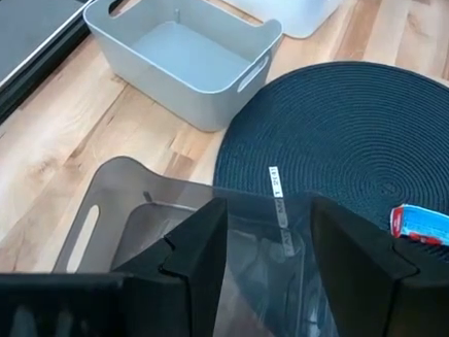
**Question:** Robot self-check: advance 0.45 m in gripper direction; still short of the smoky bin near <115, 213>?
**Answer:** Nope.

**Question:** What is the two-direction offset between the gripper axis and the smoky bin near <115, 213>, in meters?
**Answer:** It's 0.138 m to the left and 0.114 m down in the gripper's frame.

